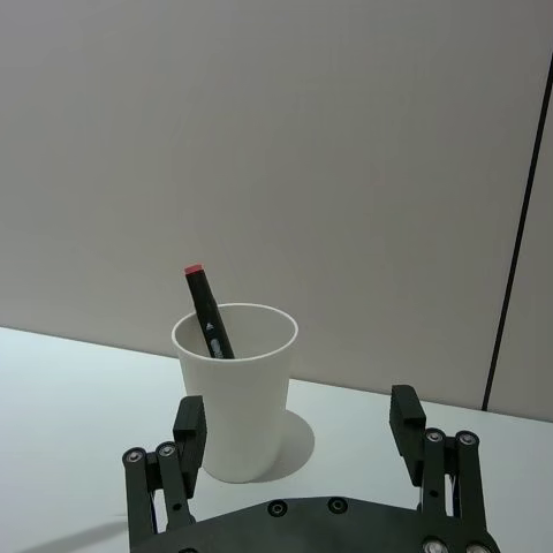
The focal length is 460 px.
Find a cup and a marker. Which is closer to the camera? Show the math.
Cup: at (241, 388), depth ≈ 28.8 cm
Marker: at (205, 305), depth ≈ 33.5 cm
Comparison: 28.8 < 33.5
Closer: cup
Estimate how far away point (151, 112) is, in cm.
40.3
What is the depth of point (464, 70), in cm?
32.0
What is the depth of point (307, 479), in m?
0.339
